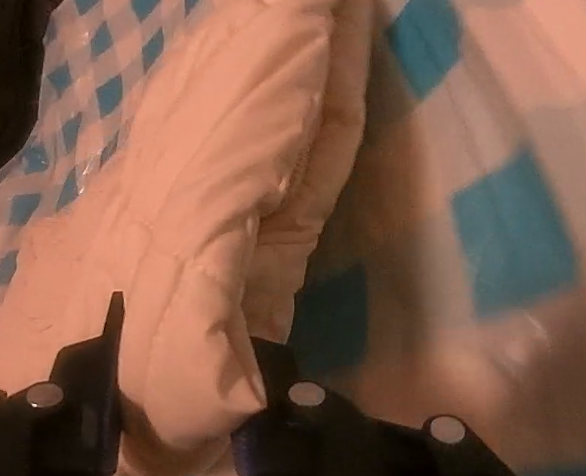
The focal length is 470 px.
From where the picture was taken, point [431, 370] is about 17.1 centimeters away.
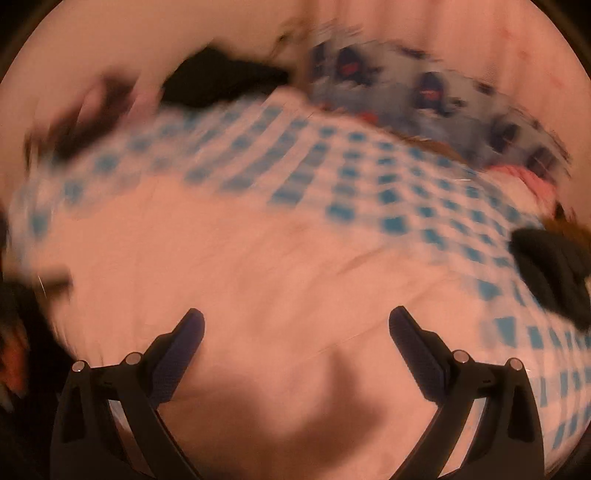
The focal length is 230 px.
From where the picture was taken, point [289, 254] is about 31.8 centimeters away.
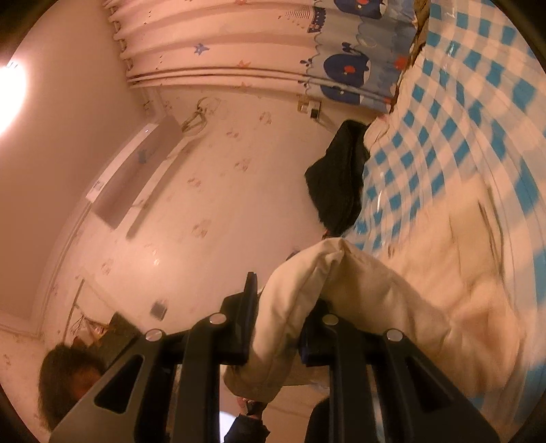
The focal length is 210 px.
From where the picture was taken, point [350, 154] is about 94.6 centimeters away.
